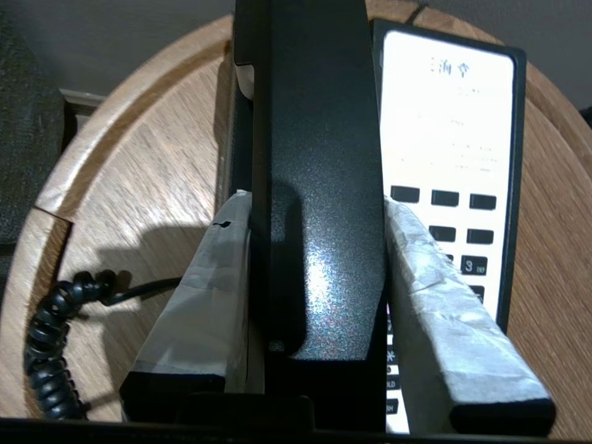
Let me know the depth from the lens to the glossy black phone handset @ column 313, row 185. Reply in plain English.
Measured from the camera, the glossy black phone handset @ column 313, row 185 is 9.8 cm away.
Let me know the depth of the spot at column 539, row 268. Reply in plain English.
Measured from the camera, the spot at column 539, row 268 is 28.0 cm away.
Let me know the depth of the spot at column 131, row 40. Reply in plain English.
Measured from the camera, the spot at column 131, row 40 is 48.6 cm away.
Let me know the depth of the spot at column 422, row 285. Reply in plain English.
Measured from the camera, the spot at column 422, row 285 is 8.1 cm away.
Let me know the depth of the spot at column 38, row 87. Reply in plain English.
Measured from the camera, the spot at column 38, row 87 is 50.5 cm away.
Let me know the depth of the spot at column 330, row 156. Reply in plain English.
Measured from the camera, the spot at column 330, row 156 is 10.1 cm away.
